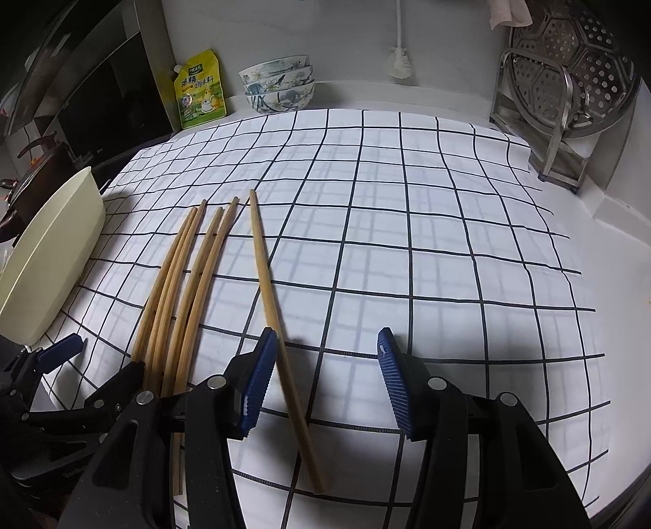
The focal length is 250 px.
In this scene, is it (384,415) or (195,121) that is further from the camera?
(195,121)

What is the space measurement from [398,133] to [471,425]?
29.9 cm

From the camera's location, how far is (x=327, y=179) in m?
0.220

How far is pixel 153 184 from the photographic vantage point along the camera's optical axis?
273 millimetres

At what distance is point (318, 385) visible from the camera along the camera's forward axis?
118 millimetres

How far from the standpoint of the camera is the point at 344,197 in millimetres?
201

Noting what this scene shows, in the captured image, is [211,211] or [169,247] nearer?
[169,247]

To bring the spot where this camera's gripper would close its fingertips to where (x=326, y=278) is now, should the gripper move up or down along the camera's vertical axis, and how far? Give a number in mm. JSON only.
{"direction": "up", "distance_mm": 36}

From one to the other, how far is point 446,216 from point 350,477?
0.615 ft

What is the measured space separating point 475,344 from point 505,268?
0.218ft

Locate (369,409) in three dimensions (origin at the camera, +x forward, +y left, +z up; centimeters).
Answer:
(10.8, -2.0, -6.4)

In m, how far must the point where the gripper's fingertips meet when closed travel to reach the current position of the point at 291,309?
0.032

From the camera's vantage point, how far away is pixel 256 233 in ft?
0.596

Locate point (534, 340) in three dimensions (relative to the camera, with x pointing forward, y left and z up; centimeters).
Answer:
(11.3, -13.0, -3.9)

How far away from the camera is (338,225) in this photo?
0.597 feet

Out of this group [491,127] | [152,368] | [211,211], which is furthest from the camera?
[491,127]

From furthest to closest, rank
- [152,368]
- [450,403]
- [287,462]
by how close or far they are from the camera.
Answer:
[152,368] > [287,462] > [450,403]

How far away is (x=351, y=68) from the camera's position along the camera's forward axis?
33.5 cm

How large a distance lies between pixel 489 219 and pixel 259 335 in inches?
7.67

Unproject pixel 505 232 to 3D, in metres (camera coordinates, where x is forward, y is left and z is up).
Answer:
(0.163, -0.144, 0.036)

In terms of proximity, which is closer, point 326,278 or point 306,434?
point 306,434

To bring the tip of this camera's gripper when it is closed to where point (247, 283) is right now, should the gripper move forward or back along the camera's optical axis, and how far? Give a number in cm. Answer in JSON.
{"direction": "forward", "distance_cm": 2.9}

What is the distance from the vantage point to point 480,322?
126mm

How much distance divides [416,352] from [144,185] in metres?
0.394

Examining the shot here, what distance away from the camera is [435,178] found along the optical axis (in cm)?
21.0

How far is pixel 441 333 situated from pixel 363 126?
26.1 cm

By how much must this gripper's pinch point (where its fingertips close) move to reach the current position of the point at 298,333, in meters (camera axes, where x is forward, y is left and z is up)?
(0.007, 0.017, 0.006)
